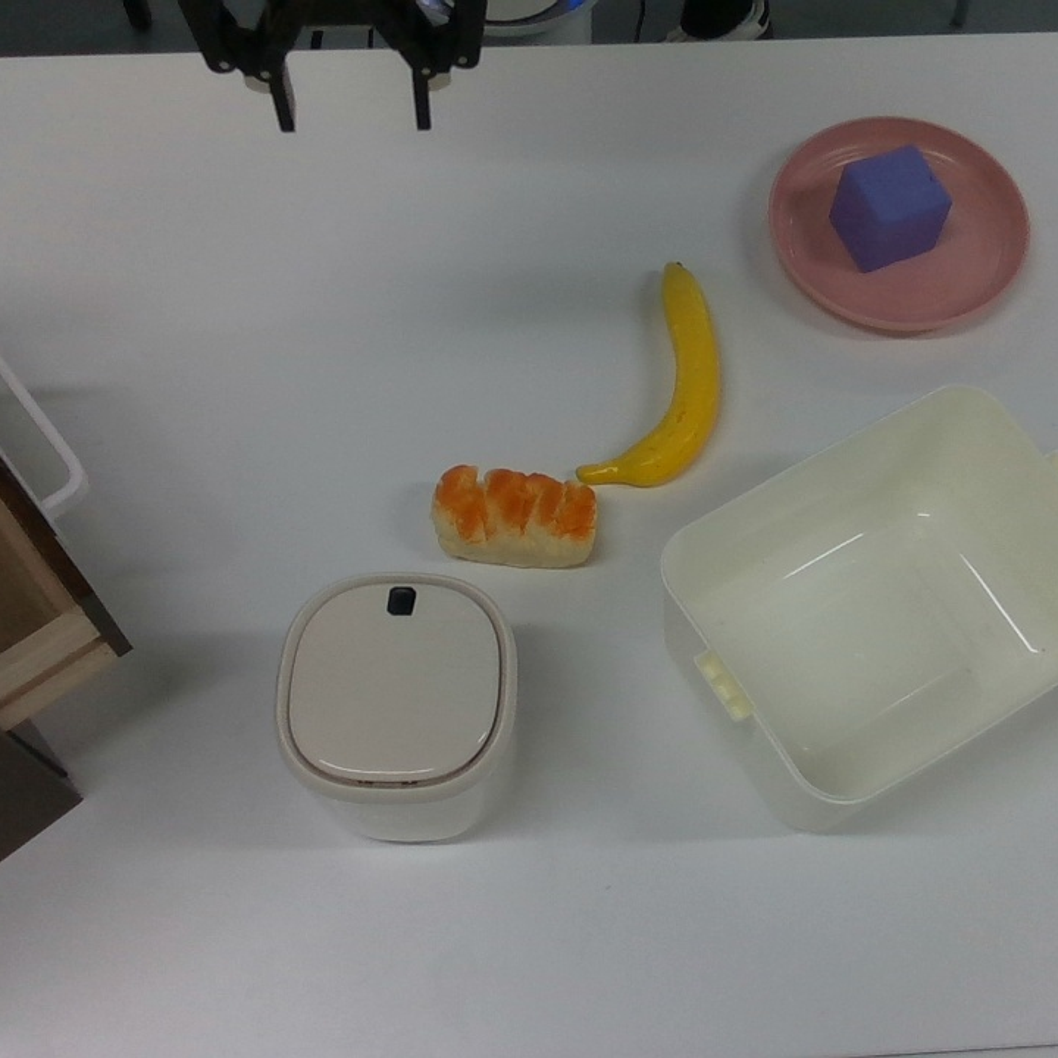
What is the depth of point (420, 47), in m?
0.620
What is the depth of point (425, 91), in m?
0.648
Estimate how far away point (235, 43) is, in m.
0.620
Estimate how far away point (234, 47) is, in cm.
61.8
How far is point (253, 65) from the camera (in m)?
0.621
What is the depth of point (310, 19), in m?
0.601
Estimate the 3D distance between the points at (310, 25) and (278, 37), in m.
0.016
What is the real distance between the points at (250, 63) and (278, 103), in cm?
2.9
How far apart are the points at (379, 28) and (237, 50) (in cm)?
7.3
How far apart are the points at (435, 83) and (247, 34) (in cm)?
9.1
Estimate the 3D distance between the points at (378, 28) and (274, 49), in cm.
5.0
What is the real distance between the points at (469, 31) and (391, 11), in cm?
3.9
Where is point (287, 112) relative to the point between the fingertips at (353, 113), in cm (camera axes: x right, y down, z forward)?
-3.0, 0.4, -1.6
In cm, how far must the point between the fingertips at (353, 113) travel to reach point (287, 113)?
3.4
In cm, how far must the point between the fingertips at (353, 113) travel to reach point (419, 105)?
4.1
